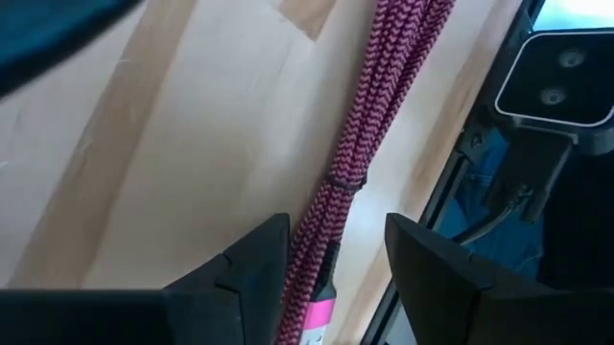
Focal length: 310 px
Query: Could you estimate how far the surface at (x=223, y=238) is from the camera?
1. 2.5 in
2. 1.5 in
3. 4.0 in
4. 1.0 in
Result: 3
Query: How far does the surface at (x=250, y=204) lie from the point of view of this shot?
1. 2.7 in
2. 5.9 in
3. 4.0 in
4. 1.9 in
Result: 3
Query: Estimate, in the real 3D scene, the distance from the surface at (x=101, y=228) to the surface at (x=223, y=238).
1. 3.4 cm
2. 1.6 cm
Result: 1
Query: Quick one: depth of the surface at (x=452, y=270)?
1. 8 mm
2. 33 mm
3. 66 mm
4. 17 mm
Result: 3
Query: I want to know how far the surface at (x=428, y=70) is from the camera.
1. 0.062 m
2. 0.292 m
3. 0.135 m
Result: 3
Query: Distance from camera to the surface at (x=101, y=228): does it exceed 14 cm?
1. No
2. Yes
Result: 1
